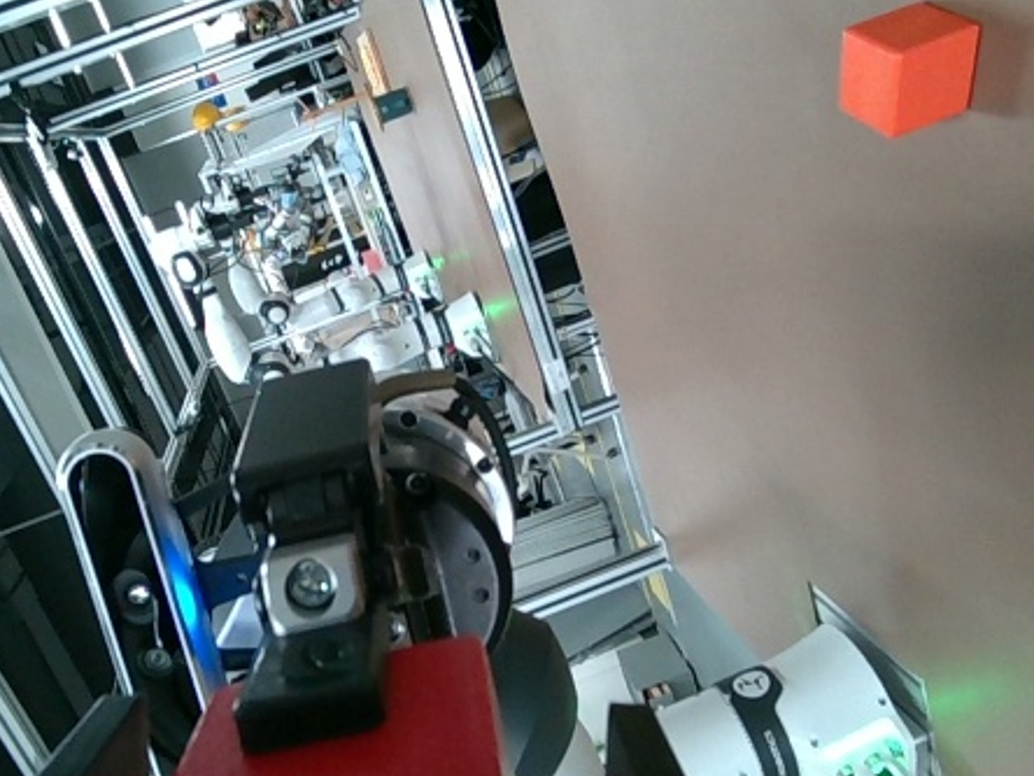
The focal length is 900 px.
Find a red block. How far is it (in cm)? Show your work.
Location: (909, 59)
Endpoints: (910, 5), (910, 129)
Span in the image = 129 - 5 = 124 px
Actual span: about 7.0 cm
Distance from the camera = focal length * actual span / span in the image = 900 * 7.0 / 124 = 50.8 cm
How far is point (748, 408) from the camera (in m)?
1.000
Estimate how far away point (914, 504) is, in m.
0.729
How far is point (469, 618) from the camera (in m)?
0.291
